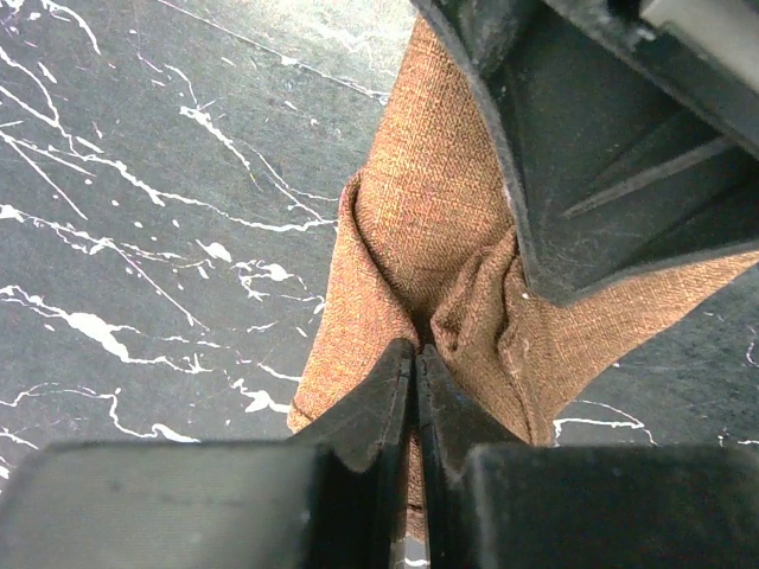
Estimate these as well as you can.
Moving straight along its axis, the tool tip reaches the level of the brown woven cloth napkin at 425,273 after 2 cm.
